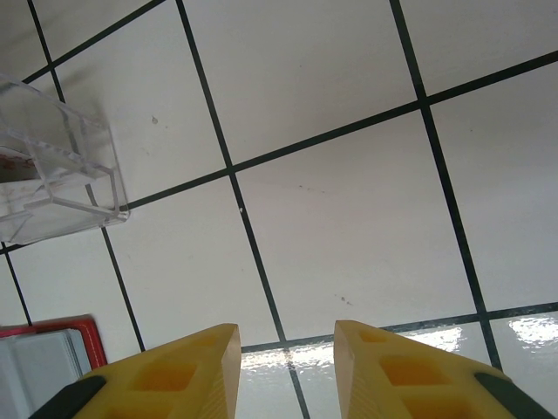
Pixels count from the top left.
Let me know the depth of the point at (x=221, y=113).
about 18.4 centimetres
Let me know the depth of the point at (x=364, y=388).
about 6.1 centimetres
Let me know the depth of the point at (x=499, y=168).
about 14.5 centimetres
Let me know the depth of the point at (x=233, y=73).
about 17.8 centimetres
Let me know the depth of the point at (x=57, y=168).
about 19.6 centimetres
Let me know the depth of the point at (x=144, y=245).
about 21.3 centimetres
